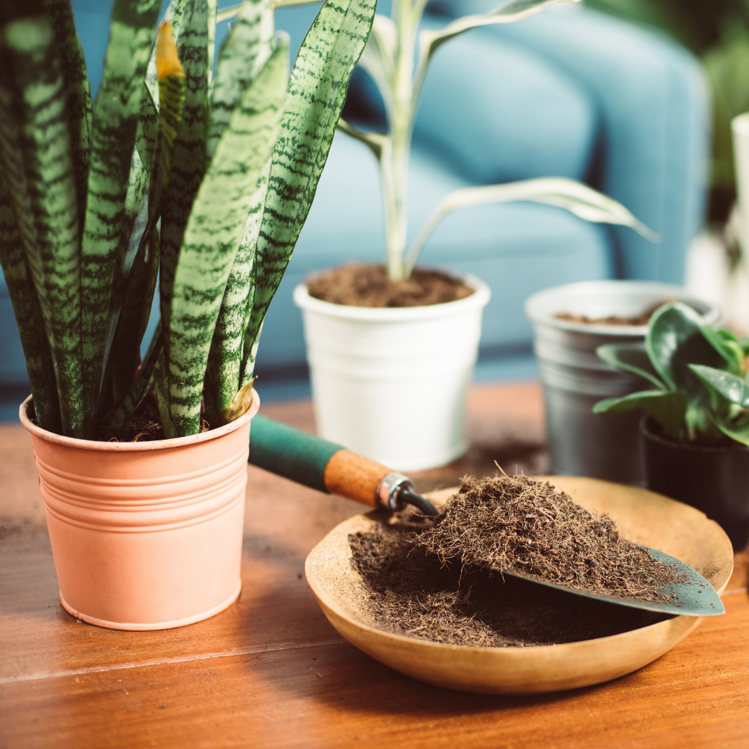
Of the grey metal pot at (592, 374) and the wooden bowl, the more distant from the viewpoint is the grey metal pot.
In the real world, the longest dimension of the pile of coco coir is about 7 inches.
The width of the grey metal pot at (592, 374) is 5 inches.
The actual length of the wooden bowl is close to 8 inches.
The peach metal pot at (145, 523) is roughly 4 inches across.
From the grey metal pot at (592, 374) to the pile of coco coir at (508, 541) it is 9 inches.
